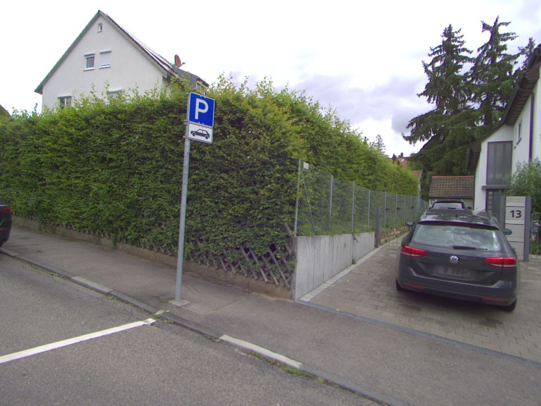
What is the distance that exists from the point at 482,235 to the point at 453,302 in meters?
1.24

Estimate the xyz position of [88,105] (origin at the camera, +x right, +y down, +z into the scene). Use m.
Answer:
(-4.60, -2.37, 8.31)

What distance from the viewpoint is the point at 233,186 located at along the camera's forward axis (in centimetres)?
602

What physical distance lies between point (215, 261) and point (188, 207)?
4.07 ft

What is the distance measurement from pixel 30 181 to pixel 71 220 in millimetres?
2072

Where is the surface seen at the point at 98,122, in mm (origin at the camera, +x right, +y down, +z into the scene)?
(-3917, -1763, 7485)

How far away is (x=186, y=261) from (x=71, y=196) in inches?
166

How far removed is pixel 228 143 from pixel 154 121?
2.07 meters

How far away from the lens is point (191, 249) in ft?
20.8

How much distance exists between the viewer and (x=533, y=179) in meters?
10.7

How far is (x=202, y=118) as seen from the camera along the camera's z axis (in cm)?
490

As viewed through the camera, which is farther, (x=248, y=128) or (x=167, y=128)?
(x=167, y=128)

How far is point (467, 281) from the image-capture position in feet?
16.4

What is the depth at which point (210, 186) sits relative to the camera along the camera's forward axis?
620 cm

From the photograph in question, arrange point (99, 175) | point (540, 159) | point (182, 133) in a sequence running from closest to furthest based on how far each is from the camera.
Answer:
point (182, 133) → point (99, 175) → point (540, 159)

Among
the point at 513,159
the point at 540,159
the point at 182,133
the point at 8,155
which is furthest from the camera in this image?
the point at 513,159

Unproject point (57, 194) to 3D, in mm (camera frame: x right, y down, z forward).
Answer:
(-5626, -211, 8617)

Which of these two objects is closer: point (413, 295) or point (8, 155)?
point (413, 295)

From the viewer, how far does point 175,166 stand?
21.2 feet

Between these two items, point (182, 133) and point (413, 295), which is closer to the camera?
point (413, 295)

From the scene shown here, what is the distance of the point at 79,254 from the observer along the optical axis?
701 cm

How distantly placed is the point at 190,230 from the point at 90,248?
300 centimetres

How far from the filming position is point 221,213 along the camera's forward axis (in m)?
6.11
